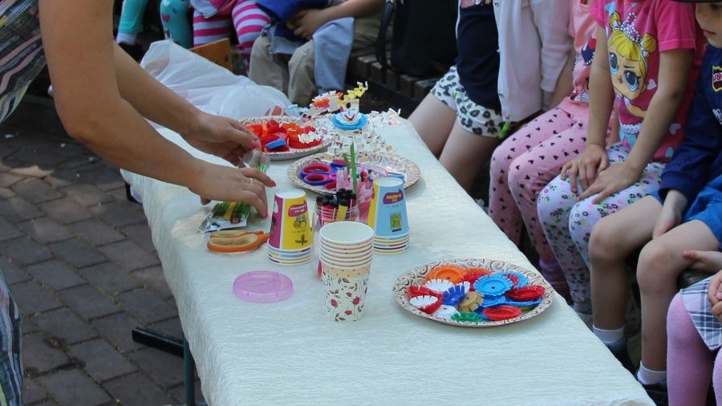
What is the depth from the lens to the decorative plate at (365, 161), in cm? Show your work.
Opposite edges: (287, 174), (419, 168)
Physical span across the view ≈ 34.8 cm
Apparent span = √((419 − 287)² + (174 − 168)²) = 132 px
Focal length ≈ 1200 px
Depth = focal length × physical span / apparent span = 1200 × 34.8 / 132 = 316.4 cm
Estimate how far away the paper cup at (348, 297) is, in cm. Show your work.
Opposite edges: (343, 268), (343, 321)
Physical span across the view ≈ 10.6 cm
Apparent span = 321 − 268 = 53 px
Depth = focal length × physical span / apparent span = 1200 × 10.6 / 53 = 240.0 cm
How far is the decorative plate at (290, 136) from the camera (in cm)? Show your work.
Opposite edges: (251, 132), (325, 132)
Physical span across the view ≈ 20.4 cm
Apparent span = 325 − 251 = 74 px
Depth = focal length × physical span / apparent span = 1200 × 20.4 / 74 = 330.8 cm
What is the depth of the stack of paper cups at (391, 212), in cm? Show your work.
Opposite edges: (383, 174), (391, 252)
Physical span across the view ≈ 17.8 cm
Apparent span = √((391 − 383)² + (252 − 174)²) = 78 px
Depth = focal length × physical span / apparent span = 1200 × 17.8 / 78 = 273.8 cm
